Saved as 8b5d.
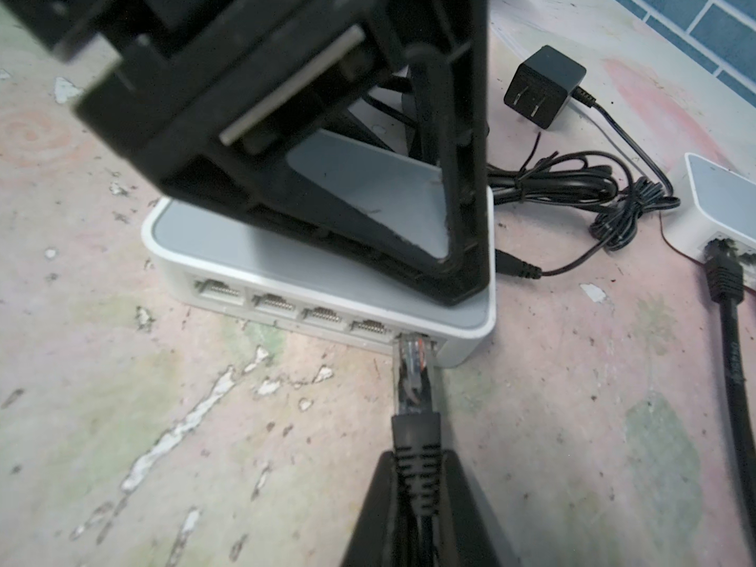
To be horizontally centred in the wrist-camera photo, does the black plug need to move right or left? left
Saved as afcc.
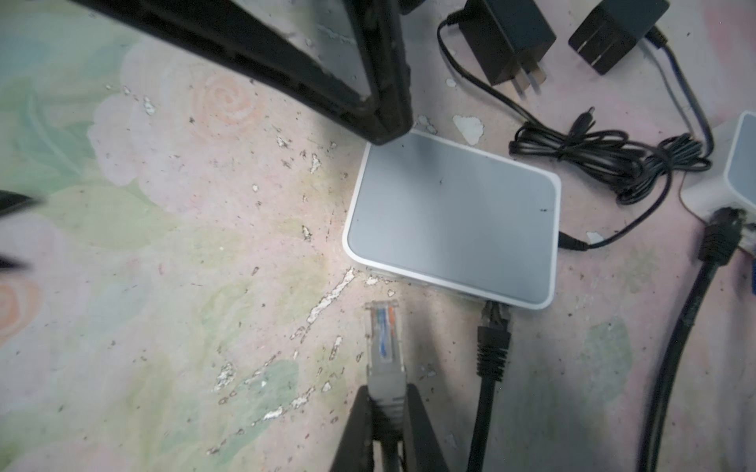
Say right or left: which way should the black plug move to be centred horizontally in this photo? left
